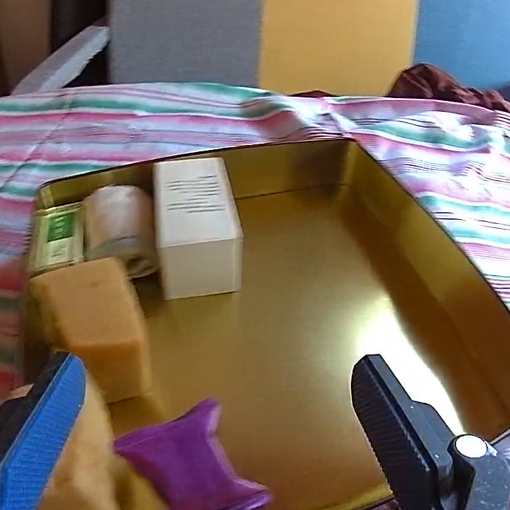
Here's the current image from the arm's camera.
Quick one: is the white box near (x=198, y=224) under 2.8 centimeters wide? no
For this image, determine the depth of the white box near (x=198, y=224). Close to 27.3 centimeters.
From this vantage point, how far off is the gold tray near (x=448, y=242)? It's about 26.5 centimeters away.
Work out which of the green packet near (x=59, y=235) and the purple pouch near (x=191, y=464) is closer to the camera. The purple pouch is nearer.
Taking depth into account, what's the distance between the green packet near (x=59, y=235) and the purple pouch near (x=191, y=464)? ~19.3 centimeters
